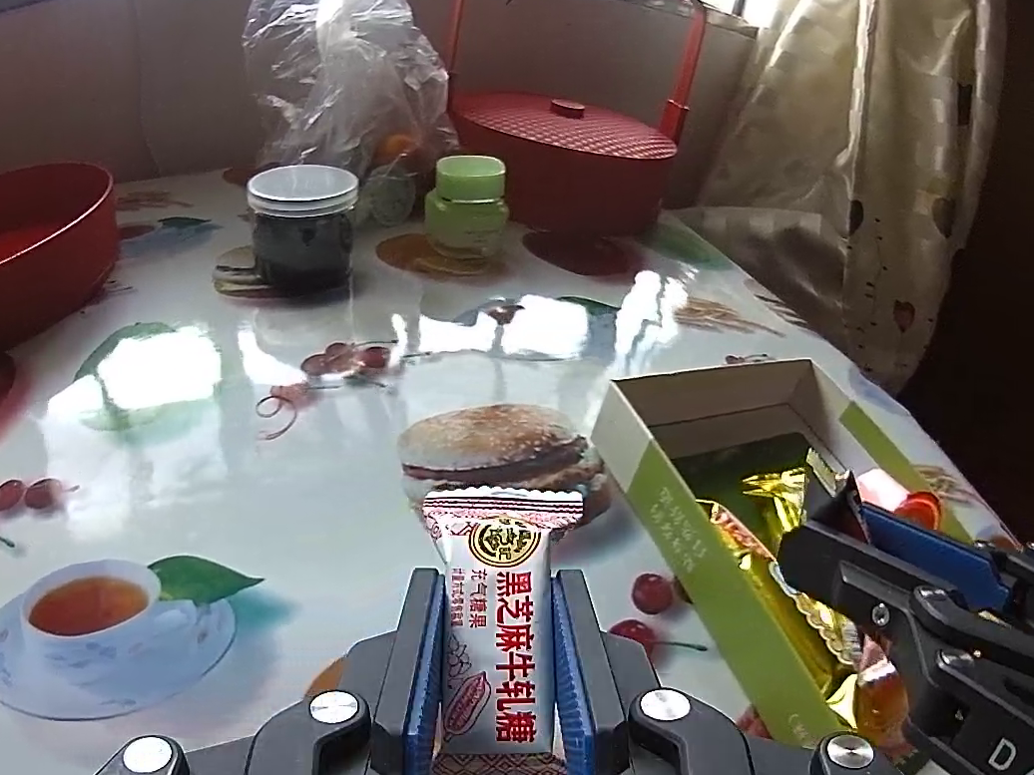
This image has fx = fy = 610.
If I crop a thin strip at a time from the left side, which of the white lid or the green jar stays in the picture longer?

The green jar.

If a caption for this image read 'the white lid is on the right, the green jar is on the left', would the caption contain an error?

Yes.

